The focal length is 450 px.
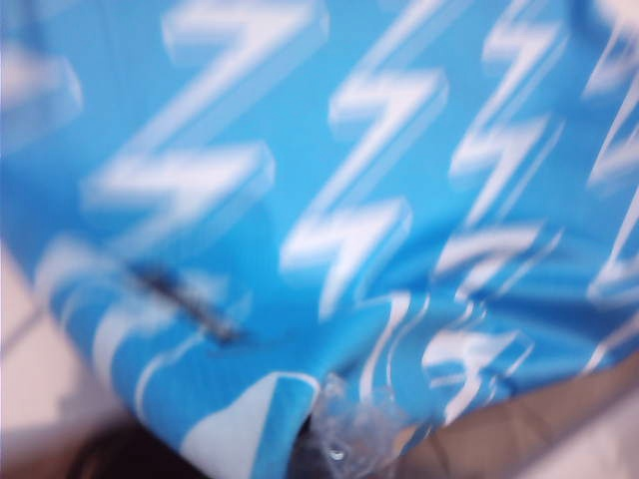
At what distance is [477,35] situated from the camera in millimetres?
309

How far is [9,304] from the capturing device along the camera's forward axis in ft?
0.586

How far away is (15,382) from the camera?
0.578ft

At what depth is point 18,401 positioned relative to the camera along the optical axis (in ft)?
0.576

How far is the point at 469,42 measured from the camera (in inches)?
12.00

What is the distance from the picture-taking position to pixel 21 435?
0.573 ft
